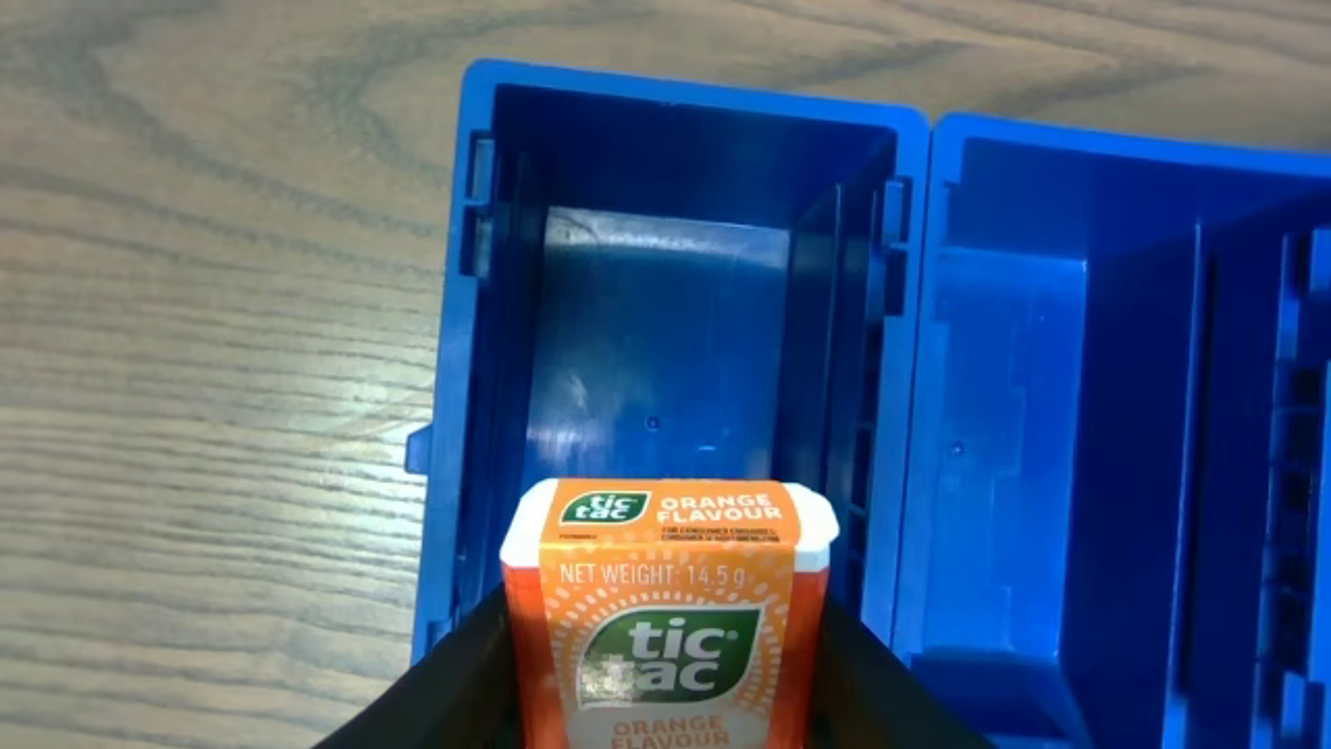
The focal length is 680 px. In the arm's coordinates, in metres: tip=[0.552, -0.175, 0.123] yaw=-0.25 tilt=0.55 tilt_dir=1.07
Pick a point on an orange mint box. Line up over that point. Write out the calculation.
Orange mint box: at (670, 604)
Where the gripper would land: (652, 625)
Gap right in the picture: about 0.000 m
Gap up in the picture: about 0.009 m
Picture right, in the arm's axes = (cos(yaw), sin(yaw)) = (cos(-0.25), sin(-0.25)) = (0.969, -0.247)
Picture up, in the arm's axes = (-sin(yaw), cos(yaw)) = (0.247, 0.969)
Move = gap right * picture right + gap up * picture up = 0.000 * (0.969, -0.247) + 0.009 * (0.247, 0.969) = (0.002, 0.009) m
Target = tip + move = (0.552, -0.175) + (0.002, 0.009) = (0.554, -0.166) m
Length of the move = sqrt(0.002^2 + 0.009^2) = 0.009 m
Lined up before moving (within 0.02 m)? 0.009 < 0.02, so yes
